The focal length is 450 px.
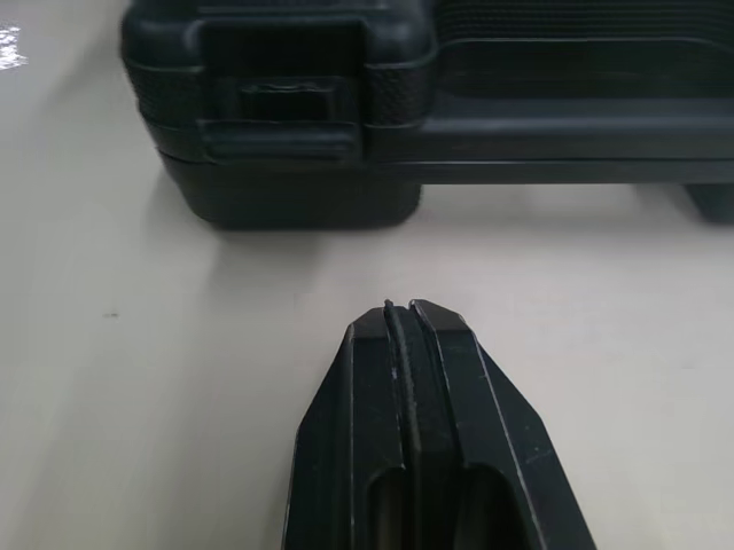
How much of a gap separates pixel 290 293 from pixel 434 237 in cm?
4.3

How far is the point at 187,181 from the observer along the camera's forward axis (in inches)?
4.55

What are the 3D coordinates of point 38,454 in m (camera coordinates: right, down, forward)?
(-0.068, 0.037, 0.094)

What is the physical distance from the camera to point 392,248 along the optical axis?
124 millimetres

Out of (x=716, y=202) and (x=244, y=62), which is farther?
(x=716, y=202)

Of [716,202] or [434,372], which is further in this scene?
[716,202]

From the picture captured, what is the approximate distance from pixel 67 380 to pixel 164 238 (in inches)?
1.71

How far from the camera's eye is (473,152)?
10.5cm

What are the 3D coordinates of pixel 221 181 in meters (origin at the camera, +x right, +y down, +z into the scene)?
(-0.036, -0.024, 0.114)

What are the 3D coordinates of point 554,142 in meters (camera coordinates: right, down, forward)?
(0.044, -0.031, 0.103)

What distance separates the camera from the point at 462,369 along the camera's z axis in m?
0.066

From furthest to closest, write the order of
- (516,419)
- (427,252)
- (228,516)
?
(427,252) > (228,516) > (516,419)

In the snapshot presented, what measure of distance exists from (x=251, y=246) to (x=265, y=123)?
0.037 metres

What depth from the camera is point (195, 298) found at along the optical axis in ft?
0.376

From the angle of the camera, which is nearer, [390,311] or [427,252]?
[390,311]

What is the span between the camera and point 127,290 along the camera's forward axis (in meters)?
0.117

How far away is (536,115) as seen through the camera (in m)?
0.100

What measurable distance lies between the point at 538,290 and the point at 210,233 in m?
0.091

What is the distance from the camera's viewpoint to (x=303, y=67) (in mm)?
93

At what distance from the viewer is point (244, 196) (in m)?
0.119

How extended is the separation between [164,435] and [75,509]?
2.0 cm

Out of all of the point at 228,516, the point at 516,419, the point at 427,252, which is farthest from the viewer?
the point at 427,252

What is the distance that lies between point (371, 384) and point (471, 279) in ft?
0.204
